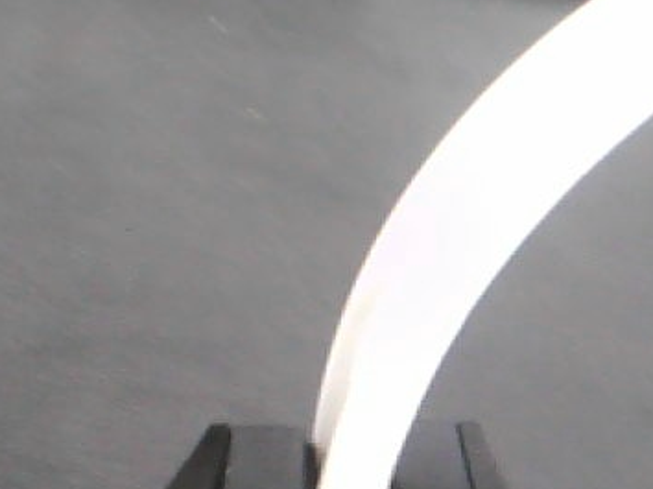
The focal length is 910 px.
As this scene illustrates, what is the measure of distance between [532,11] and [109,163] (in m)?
0.491

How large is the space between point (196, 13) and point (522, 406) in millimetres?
412

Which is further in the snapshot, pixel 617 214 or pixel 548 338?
pixel 617 214

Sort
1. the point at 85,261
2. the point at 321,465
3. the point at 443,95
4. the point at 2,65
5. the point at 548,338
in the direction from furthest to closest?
the point at 443,95 > the point at 2,65 > the point at 548,338 > the point at 85,261 > the point at 321,465

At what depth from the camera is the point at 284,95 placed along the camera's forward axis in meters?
0.658

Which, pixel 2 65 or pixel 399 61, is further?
pixel 399 61

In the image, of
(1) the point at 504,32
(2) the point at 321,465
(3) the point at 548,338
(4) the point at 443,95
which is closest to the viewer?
(2) the point at 321,465

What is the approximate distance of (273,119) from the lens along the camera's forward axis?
0.630 m

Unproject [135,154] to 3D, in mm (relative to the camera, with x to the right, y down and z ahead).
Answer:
(-118, -56, 563)

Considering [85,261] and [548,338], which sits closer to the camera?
[85,261]

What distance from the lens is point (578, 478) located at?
0.452 m

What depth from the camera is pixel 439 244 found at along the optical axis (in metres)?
0.092

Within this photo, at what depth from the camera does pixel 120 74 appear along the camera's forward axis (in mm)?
625

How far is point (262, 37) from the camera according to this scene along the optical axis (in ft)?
2.339

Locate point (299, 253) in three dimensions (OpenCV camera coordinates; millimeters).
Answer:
(-16, 5, 529)

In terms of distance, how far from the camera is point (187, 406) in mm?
426

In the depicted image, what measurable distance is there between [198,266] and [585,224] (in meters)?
0.279

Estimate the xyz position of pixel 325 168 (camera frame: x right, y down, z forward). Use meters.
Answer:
(-0.001, -0.050, 0.601)

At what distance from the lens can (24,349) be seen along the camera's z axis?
42.8 centimetres

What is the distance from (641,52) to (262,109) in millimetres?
559

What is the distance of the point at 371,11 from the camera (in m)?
0.794

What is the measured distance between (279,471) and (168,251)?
0.411 m

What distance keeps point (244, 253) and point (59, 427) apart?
0.155 meters
